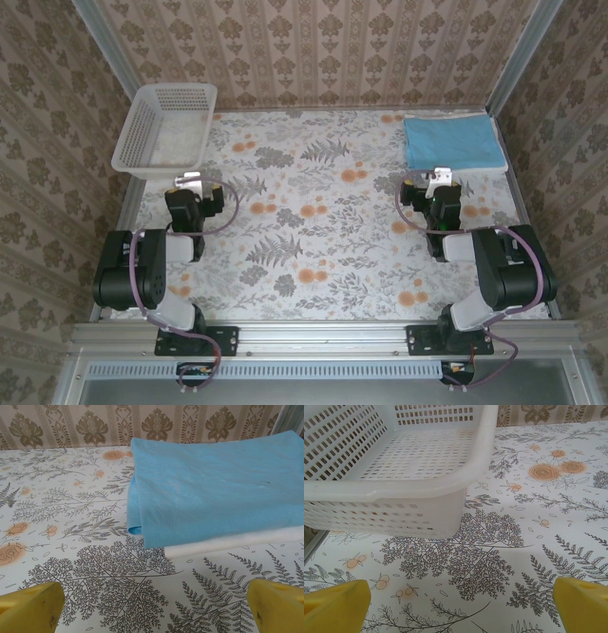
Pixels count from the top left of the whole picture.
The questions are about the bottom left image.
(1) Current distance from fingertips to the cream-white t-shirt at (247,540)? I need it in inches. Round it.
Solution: approx. 6 inches
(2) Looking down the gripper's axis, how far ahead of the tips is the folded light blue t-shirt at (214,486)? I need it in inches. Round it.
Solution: approx. 6 inches
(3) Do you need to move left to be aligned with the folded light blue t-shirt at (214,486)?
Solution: no
